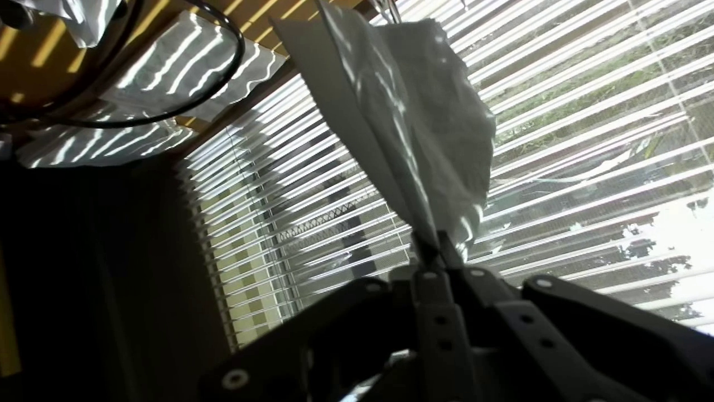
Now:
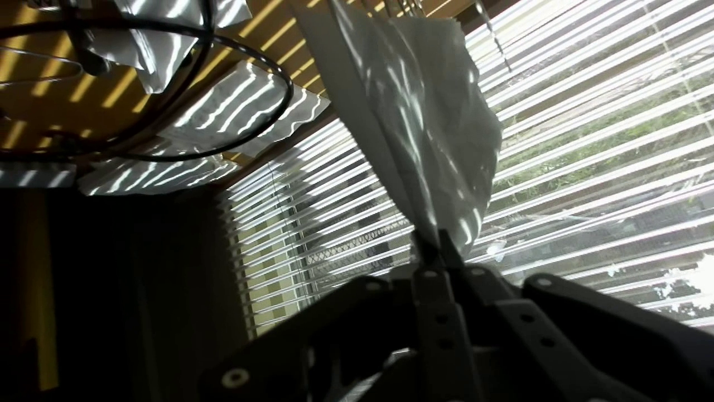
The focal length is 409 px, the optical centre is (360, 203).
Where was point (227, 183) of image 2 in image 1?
[185, 152]
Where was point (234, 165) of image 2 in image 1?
[190, 131]
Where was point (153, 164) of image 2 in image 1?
[99, 131]
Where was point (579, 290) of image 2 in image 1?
on the gripper
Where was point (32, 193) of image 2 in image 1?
out of view
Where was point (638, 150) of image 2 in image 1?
[603, 112]
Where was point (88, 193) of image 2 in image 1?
[29, 165]
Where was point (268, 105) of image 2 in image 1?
[219, 62]
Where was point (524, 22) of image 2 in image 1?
out of view
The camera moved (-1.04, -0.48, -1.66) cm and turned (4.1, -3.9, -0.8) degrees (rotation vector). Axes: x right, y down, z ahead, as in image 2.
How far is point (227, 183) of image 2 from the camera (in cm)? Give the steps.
In image 1: (185, 152)
Lens distortion: small
With the camera's turn undone = (185, 152) rotated by (-4.1, 3.9, 0.8) degrees = (219, 180)
Parallax in x = 219 − 227 = -8 px, too small to triangulate
Estimated depth ≈ 76.2 cm
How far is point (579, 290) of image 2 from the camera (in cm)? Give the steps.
In image 1: it moves with the camera, so can't triangulate
Estimated depth ≈ 11.6 cm
